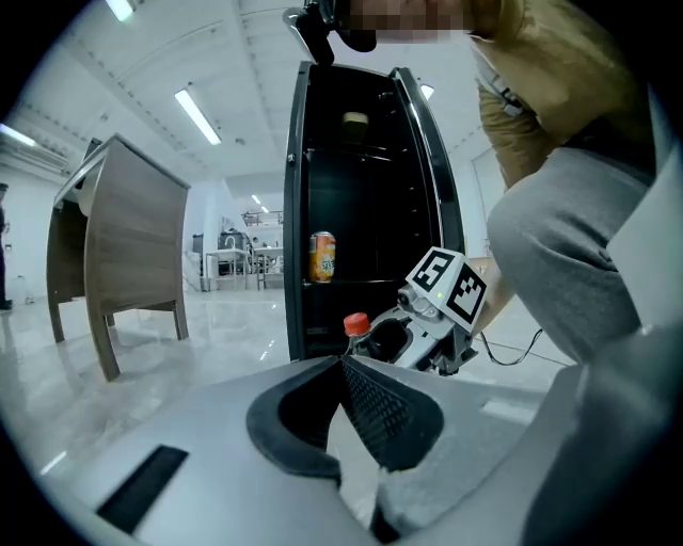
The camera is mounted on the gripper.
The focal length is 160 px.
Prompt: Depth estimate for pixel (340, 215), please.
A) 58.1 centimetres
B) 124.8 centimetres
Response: A)

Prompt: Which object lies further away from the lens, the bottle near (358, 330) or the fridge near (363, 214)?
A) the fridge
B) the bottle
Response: A)

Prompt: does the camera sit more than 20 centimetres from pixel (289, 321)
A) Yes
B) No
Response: A)

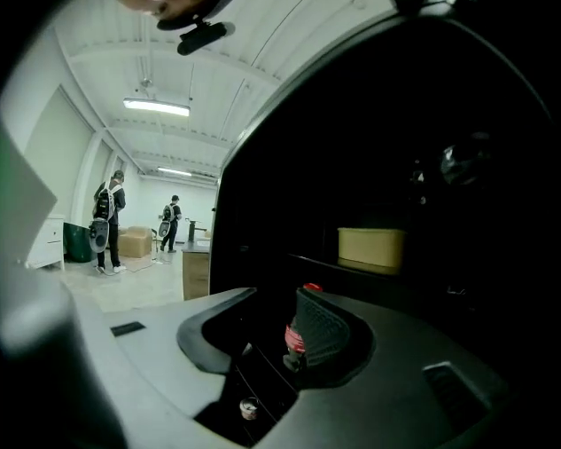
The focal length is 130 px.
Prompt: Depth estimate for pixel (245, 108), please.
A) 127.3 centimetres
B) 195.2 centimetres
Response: B)

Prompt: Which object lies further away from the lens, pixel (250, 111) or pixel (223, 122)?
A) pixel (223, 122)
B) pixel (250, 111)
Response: A)

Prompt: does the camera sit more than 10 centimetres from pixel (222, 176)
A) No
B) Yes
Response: B)

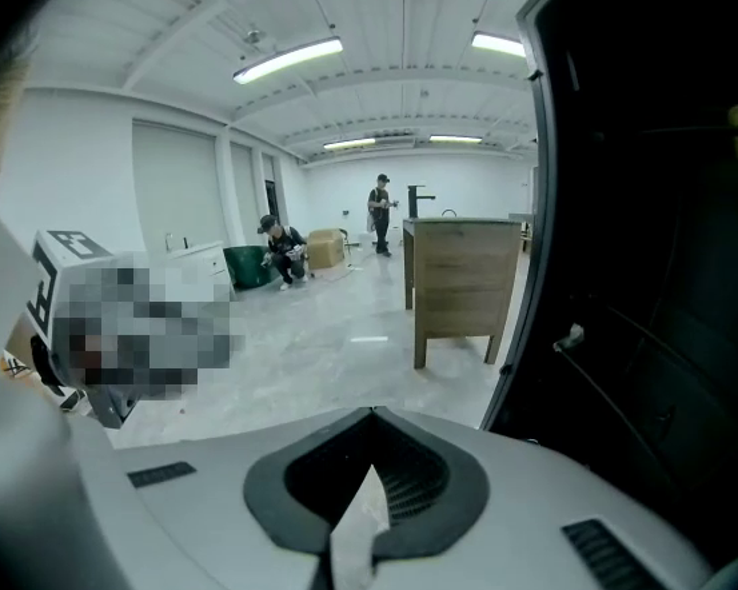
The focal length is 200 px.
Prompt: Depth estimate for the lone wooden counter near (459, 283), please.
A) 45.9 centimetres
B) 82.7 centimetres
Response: B)

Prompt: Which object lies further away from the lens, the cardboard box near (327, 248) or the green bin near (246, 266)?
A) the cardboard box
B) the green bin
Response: A)

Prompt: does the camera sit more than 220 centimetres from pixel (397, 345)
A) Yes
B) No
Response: B)

